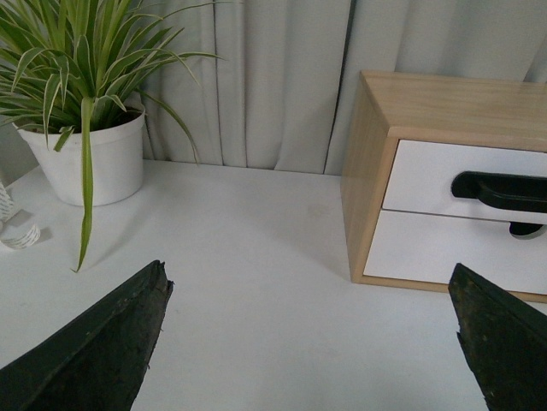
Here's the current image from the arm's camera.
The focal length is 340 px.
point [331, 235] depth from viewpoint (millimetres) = 522
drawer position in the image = [427, 175]
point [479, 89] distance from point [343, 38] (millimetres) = 207
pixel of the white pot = [118, 163]
